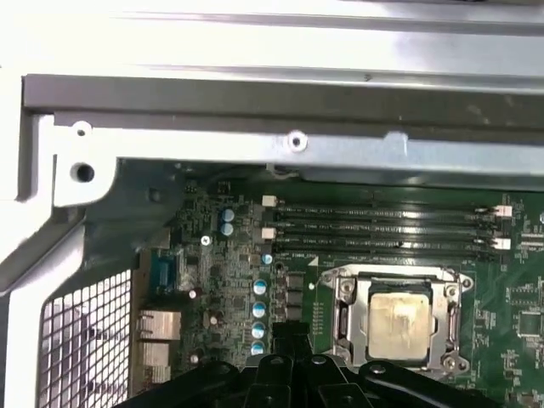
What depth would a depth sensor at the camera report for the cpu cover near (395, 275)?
about 22 centimetres
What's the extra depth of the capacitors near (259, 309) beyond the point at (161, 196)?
about 7 centimetres
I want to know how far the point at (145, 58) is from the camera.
about 25 centimetres
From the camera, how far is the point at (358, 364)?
about 22 centimetres
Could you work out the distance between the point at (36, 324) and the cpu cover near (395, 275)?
about 20 centimetres
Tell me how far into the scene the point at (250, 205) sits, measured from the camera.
about 23 centimetres
